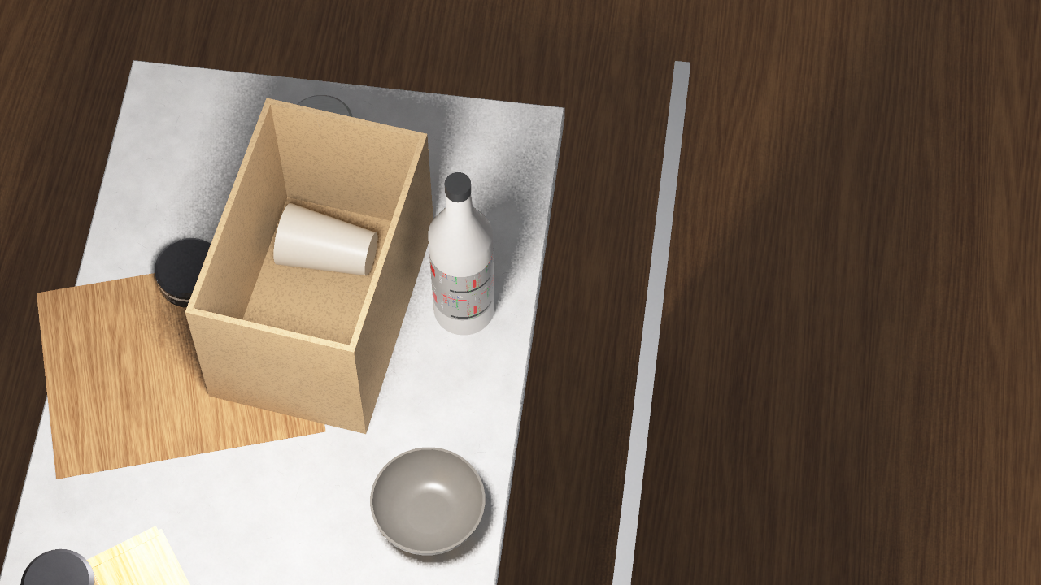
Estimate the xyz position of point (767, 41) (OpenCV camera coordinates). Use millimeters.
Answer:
(423, -430, 3836)

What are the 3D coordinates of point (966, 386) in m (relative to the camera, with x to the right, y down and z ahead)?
(0.702, 0.148, 3.524)

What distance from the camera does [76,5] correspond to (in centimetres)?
387.4

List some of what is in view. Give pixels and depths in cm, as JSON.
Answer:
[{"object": "bottle", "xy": [461, 262], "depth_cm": 261.0}, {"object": "can", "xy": [180, 269], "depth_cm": 277.7}]

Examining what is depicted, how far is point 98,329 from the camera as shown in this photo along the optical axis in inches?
109.33

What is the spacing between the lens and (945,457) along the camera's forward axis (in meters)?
3.47

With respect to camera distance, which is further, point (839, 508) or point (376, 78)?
point (376, 78)

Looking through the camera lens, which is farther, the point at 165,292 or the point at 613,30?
the point at 613,30

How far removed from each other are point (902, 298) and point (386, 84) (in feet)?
3.07

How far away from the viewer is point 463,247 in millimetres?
2597

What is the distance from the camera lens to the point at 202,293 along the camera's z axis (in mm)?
2569

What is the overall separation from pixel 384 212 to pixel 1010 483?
1.18 metres

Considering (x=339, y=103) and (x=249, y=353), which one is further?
(x=339, y=103)

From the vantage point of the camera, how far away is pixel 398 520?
8.696ft

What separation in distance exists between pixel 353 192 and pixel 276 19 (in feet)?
3.69

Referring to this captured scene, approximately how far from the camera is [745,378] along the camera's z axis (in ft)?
11.59

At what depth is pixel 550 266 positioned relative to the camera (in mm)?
3628

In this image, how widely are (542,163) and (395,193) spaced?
218mm
